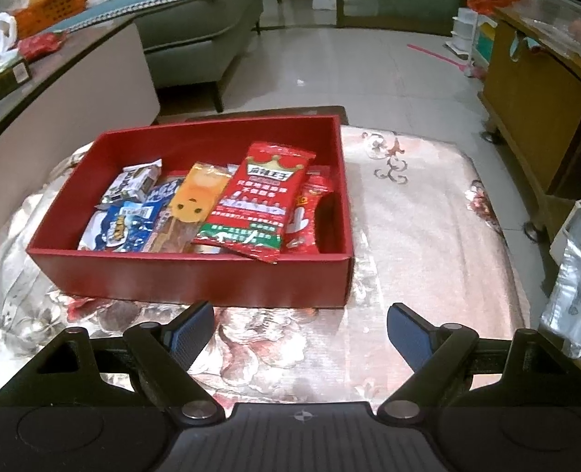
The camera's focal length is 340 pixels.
- The pink floral satin cloth at (418, 212) — depth?
- Roughly 0.335 m
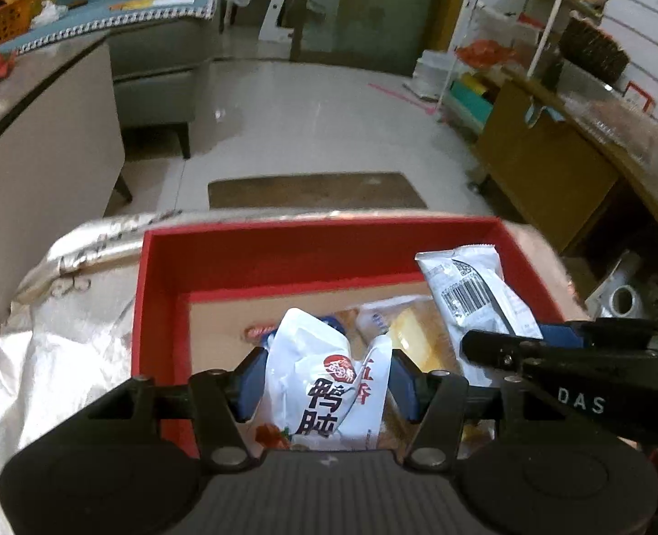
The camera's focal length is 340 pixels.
- The spot at (150, 47) — depth?
- Roughly 0.513 m
